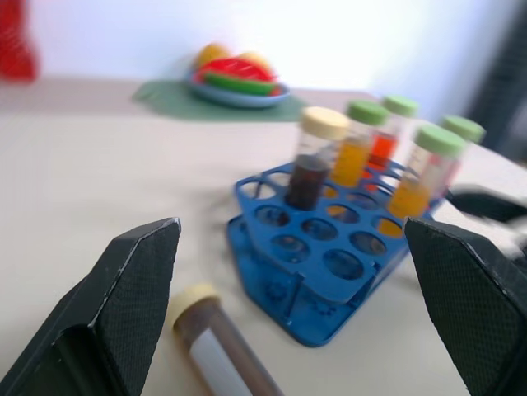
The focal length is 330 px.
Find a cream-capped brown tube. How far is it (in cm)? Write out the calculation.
Location: (231, 370)
Edges: (196, 366), (241, 336)
Apparent size = √((241 − 196)² + (366 − 336)²) = 54 px
Real size ≈ 2.9 cm
Distance from the camera = focal length × real size / apparent size = 330 × 2.9 / 54 = 17.7 cm
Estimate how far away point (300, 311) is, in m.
0.226
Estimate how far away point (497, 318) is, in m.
0.063
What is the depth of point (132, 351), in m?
0.068
